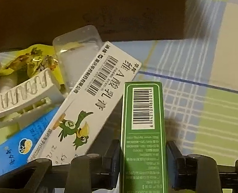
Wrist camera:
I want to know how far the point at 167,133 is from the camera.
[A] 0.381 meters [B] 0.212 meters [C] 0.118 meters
[B] 0.212 meters

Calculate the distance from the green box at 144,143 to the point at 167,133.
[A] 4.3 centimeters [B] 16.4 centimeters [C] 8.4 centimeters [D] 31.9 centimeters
[C] 8.4 centimeters

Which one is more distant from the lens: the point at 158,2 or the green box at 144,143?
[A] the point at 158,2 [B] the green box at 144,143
[A] the point at 158,2

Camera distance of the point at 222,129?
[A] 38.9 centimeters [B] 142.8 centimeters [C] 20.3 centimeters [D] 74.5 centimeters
[C] 20.3 centimeters

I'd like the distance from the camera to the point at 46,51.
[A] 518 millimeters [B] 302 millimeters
[B] 302 millimeters

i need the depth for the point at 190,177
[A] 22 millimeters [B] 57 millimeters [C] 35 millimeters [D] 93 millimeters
[D] 93 millimeters

